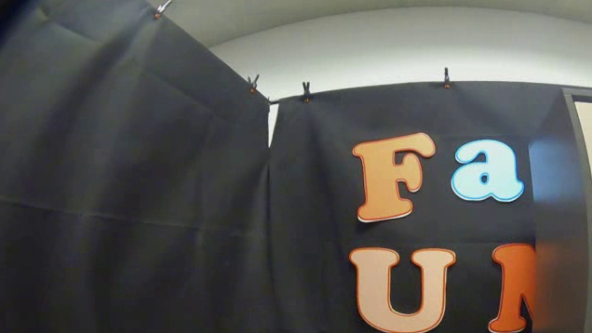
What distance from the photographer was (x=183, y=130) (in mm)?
773

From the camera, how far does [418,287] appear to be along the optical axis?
0.766 meters

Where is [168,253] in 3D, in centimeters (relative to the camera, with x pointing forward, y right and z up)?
(64.5, -32.1, -21.0)

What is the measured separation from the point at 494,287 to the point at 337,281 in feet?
1.693

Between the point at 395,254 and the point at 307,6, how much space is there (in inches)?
92.42

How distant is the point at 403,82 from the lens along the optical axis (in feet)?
3.598

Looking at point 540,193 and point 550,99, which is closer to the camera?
point 540,193

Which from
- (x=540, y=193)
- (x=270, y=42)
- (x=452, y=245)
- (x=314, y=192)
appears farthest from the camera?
(x=270, y=42)

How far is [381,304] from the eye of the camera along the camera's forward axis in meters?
0.800

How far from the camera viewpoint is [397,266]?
32.42 inches

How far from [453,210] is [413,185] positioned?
0.162m

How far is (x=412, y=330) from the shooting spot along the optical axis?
72.1 cm

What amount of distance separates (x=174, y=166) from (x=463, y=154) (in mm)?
861

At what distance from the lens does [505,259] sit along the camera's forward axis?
2.143 ft

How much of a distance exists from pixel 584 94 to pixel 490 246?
1.885 feet

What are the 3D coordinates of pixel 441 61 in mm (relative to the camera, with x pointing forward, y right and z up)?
(1512, 783, 742)

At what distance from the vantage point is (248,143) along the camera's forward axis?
1068 mm

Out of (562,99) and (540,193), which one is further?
(540,193)

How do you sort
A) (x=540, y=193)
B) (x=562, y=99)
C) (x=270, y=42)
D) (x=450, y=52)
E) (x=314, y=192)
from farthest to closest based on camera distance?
(x=270, y=42) → (x=450, y=52) → (x=314, y=192) → (x=540, y=193) → (x=562, y=99)

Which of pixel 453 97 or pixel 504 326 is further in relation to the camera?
pixel 453 97

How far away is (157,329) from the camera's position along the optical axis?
53.0cm

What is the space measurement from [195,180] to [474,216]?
0.819 meters

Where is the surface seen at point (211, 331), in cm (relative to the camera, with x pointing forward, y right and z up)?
(67.4, -26.6, -47.3)
